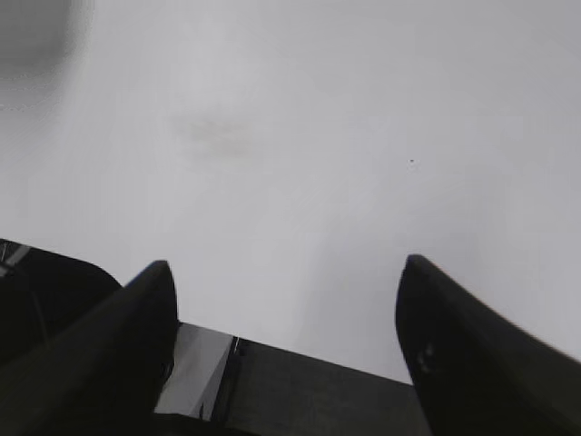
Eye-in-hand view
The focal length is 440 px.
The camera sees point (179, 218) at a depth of 31.1 cm.
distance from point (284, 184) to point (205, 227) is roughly 6.3 cm
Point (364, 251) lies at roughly 31.2 cm from the camera.
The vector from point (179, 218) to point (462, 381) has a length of 25.3 cm.
